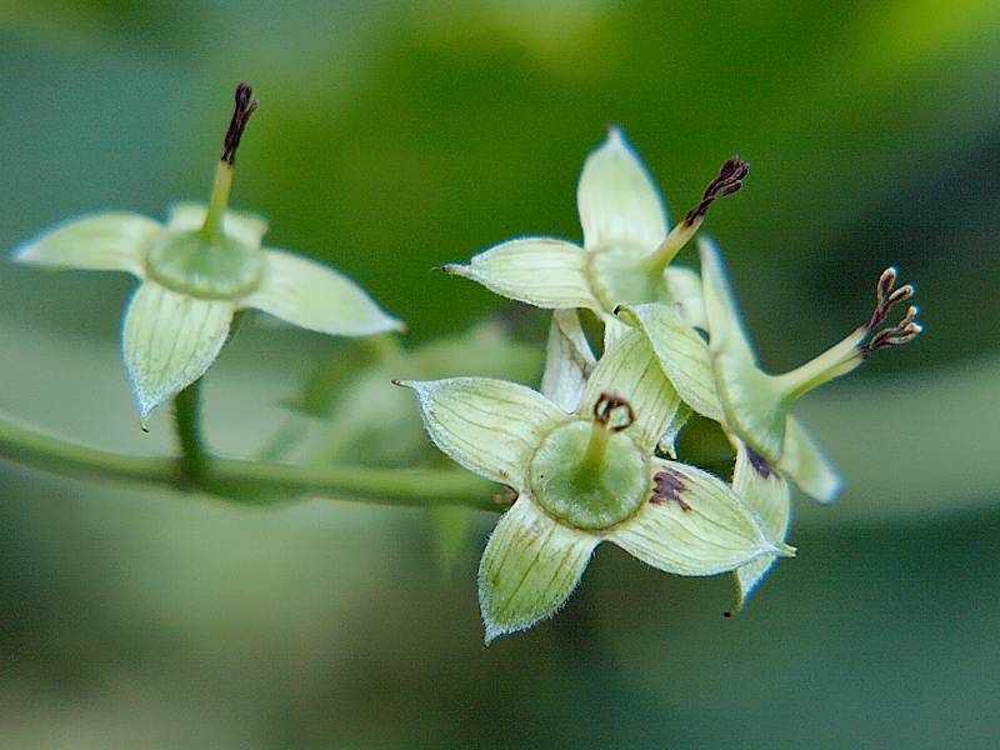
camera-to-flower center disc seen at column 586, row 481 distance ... 3 inches
